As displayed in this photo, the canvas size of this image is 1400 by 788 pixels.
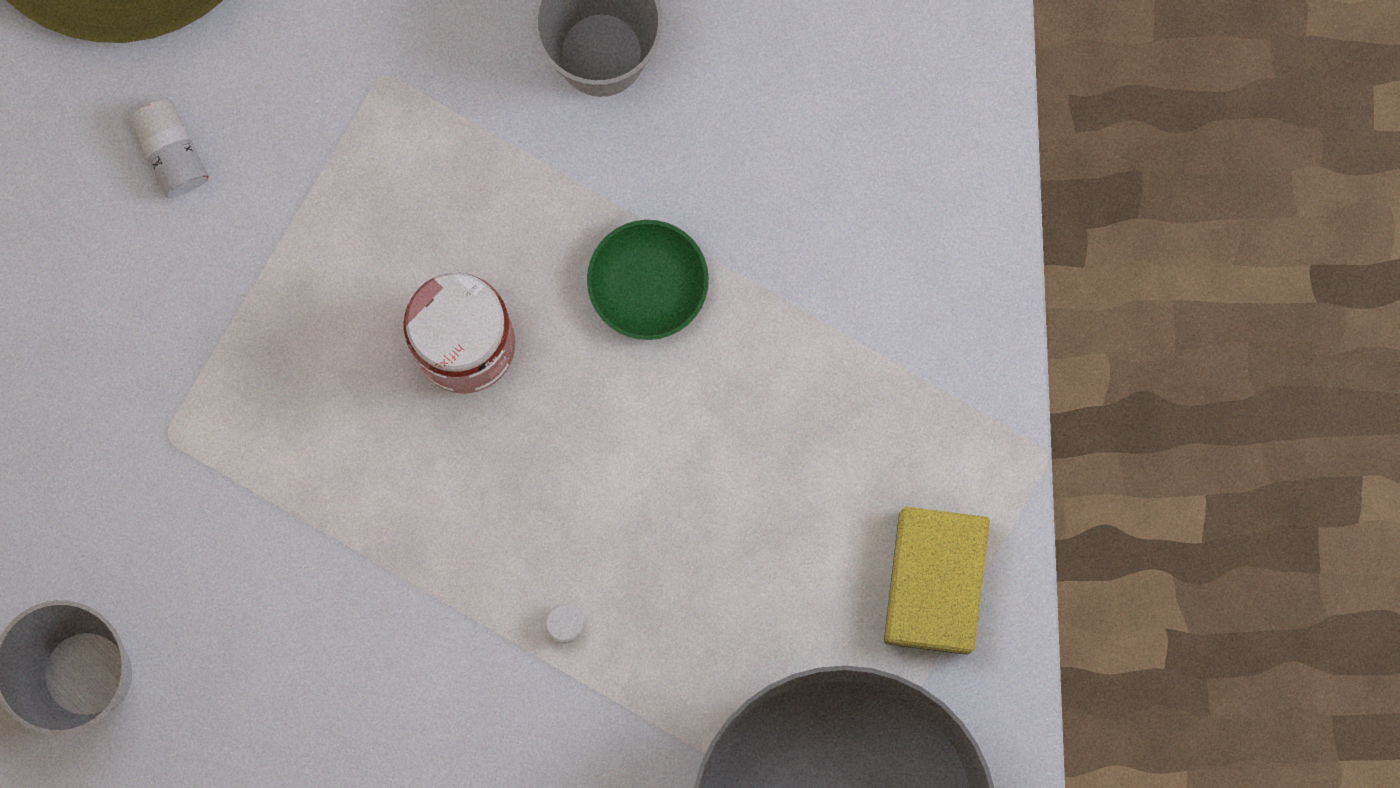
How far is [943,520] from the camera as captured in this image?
2320 millimetres

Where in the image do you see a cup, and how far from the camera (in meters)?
(62,667), 2.339 meters

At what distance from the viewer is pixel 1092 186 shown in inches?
119.59

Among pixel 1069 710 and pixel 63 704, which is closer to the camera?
pixel 63 704

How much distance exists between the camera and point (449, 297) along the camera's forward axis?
89.00 inches

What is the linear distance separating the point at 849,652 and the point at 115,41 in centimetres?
66.2

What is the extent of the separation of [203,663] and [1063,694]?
0.919 m

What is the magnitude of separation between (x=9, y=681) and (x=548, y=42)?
0.562 metres

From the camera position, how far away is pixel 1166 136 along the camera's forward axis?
9.986ft

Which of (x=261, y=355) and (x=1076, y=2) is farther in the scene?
(x=1076, y=2)

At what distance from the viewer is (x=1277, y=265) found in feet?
9.940

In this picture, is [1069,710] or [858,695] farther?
[1069,710]

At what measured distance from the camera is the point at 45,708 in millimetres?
2301

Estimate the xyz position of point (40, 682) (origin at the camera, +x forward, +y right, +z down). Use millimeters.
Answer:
(2325, -449, 196)

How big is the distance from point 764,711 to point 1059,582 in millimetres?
712

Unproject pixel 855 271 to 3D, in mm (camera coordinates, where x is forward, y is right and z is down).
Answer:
(2380, 108, -85)

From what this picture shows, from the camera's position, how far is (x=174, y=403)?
2366mm

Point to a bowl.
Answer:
[647,279]

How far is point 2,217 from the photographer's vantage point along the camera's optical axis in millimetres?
2382
